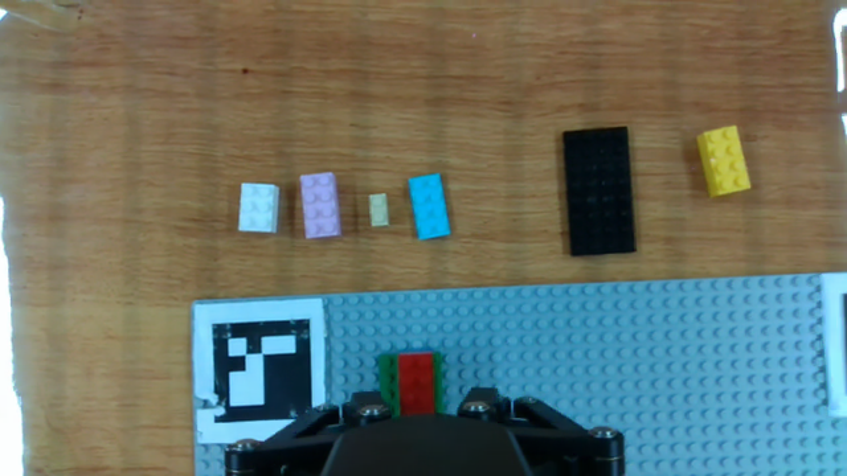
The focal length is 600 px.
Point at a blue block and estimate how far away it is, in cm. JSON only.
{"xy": [425, 185], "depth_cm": 30.5}
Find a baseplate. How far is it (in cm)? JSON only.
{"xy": [678, 361], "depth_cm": 30.1}
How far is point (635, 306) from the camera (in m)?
0.301
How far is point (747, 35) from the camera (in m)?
0.309
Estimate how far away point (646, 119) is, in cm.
30.8
